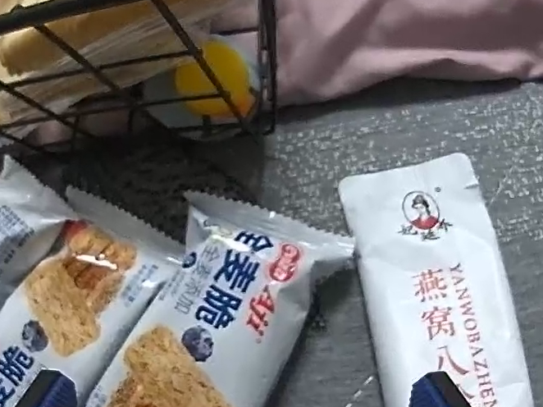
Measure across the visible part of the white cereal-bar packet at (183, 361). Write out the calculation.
Real size: about 5.0 cm
Edges: (130, 334), (265, 402)
Size in pixels = sqrt((265 - 130)^2 + (402 - 334)^2) = 151 px
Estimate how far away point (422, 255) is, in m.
0.184
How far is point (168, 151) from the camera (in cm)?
23.8
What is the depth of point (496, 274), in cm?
17.3
